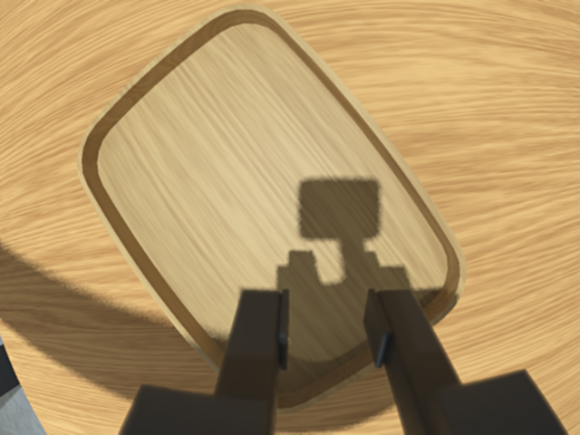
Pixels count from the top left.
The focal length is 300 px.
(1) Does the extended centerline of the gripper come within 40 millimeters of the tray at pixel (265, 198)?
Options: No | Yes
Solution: Yes
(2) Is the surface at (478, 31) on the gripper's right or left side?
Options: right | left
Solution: right
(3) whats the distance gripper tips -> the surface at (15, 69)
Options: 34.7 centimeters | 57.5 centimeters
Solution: 34.7 centimeters
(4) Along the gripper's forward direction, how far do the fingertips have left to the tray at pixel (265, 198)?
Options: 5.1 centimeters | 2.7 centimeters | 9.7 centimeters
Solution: 9.7 centimeters
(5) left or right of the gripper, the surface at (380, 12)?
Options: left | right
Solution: right
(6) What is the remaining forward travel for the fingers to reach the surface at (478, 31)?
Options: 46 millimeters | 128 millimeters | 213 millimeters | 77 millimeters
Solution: 128 millimeters
